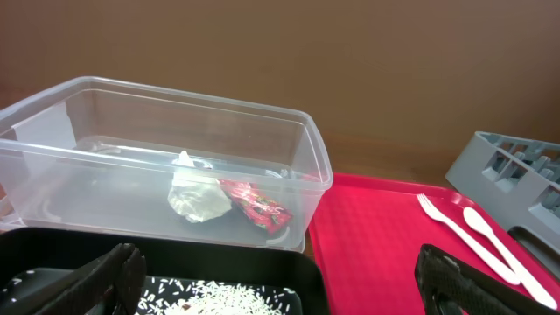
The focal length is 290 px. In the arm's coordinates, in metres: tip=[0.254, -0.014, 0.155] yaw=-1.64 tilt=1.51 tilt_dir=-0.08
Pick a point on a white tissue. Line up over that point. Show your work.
White tissue: at (197, 198)
Spot straight below the gripper: below the image
Error right in the image ≈ -0.059 m
Error up in the image ≈ 0.146 m
Image right, in the arm's axes = (cos(yaw), sin(yaw)) = (cos(-1.64), sin(-1.64)) = (-0.069, -0.998)
Image up, in the arm's axes = (-sin(yaw), cos(yaw)) = (0.998, -0.069)
Move = error right · image right + error up · image up = -0.059 · (-0.069, -0.998) + 0.146 · (0.998, -0.069) = (0.150, 0.049) m
New position = tip + move = (0.254, -0.014) + (0.150, 0.049) = (0.404, 0.035) m
Length of the move = √(0.150² + 0.049²) = 0.158 m
Lined up before moving (within 0.02 m)? 0.158 ≥ 0.02, so no
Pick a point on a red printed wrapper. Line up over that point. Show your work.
Red printed wrapper: at (267, 213)
Spot straight below the gripper: below the image
Error right in the image ≈ 0.009 m
Error up in the image ≈ 0.150 m
Image right, in the arm's axes = (cos(yaw), sin(yaw)) = (cos(-1.64), sin(-1.64)) = (-0.069, -0.998)
Image up, in the arm's axes = (-sin(yaw), cos(yaw)) = (0.998, -0.069)
Move = error right · image right + error up · image up = 0.009 · (-0.069, -0.998) + 0.150 · (0.998, -0.069) = (0.149, -0.019) m
New position = tip + move = (0.254, -0.014) + (0.149, -0.019) = (0.403, -0.033) m
Length of the move = √(0.149² + (-0.019)²) = 0.150 m
Lined up before moving (within 0.02 m)? 0.150 ≥ 0.02, so no
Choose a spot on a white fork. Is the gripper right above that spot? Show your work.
White fork: at (434, 213)
Spot straight below the gripper: below the image
Error right in the image ≈ 0.268 m
Error up in the image ≈ 0.264 m
Image right, in the arm's axes = (cos(yaw), sin(yaw)) = (cos(-1.64), sin(-1.64)) = (-0.069, -0.998)
Image up, in the arm's axes = (-sin(yaw), cos(yaw)) = (0.998, -0.069)
Move = error right · image right + error up · image up = 0.268 · (-0.069, -0.998) + 0.264 · (0.998, -0.069) = (0.245, -0.286) m
New position = tip + move = (0.254, -0.014) + (0.245, -0.286) = (0.499, -0.300) m
Length of the move = √(0.245² + (-0.286)²) = 0.377 m
Lined up (within 0.02 m)? 0.377 ≥ 0.02, so no
